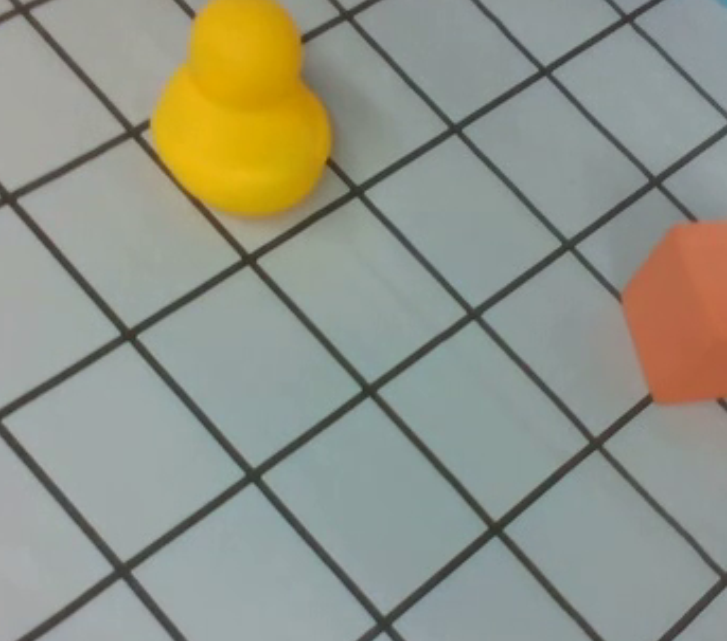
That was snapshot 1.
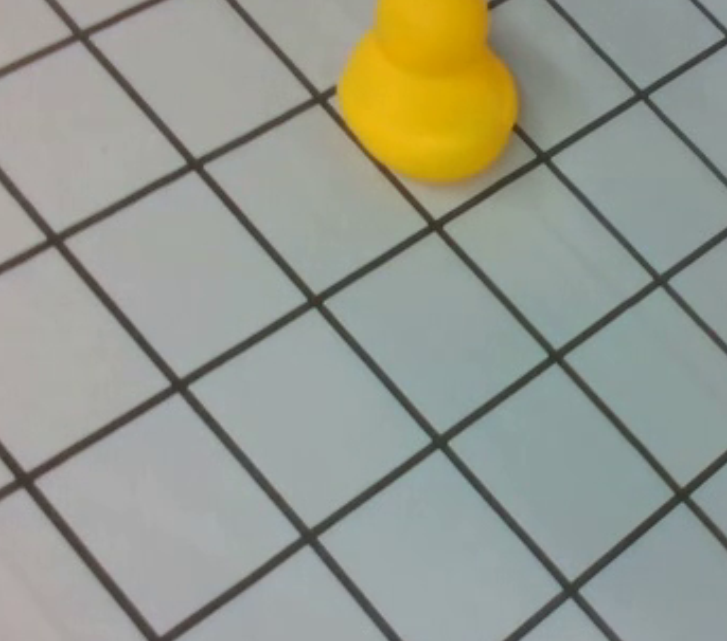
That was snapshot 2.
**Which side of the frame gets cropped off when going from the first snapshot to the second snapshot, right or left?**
right

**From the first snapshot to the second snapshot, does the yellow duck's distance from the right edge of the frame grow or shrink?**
shrink

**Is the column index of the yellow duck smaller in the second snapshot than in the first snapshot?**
no

